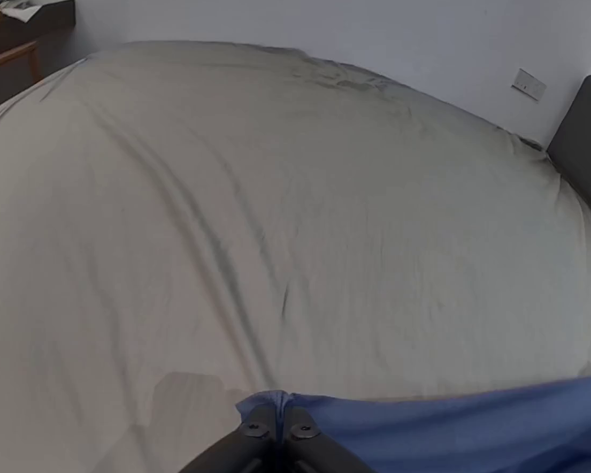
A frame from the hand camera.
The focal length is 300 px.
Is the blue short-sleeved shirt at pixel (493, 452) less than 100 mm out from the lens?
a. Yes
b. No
b. No

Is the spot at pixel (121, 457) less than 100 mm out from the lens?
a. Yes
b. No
b. No

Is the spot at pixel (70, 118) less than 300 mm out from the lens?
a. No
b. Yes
a. No

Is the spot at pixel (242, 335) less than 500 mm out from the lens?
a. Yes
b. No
a. Yes

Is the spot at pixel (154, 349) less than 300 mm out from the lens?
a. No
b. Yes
b. Yes

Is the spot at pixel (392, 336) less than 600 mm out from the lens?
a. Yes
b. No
a. Yes

